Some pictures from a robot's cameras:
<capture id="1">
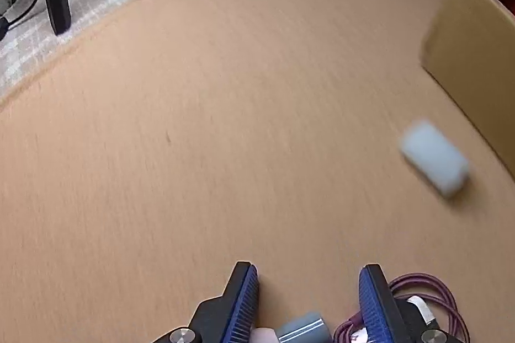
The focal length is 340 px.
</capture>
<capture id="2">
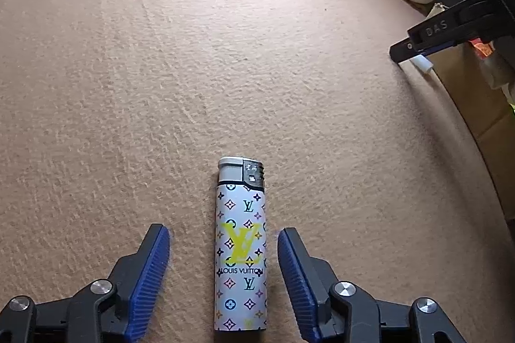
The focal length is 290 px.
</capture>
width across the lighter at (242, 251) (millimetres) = 22
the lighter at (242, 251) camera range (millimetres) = 117
